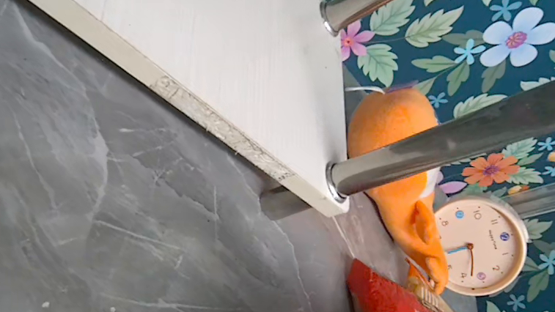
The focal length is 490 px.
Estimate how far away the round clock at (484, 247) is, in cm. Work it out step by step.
Physical size ≈ 12.2 cm
Opposite edges: (476, 196), (492, 294)
Size in pixels = √((492 − 476)² + (294 − 196)²) = 99 px
Distance from the camera = focal length × physical size / size in pixels = 490 × 12.2 / 99 = 60.4 cm
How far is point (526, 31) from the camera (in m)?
0.619
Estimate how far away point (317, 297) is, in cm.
44.2
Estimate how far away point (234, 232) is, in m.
0.371
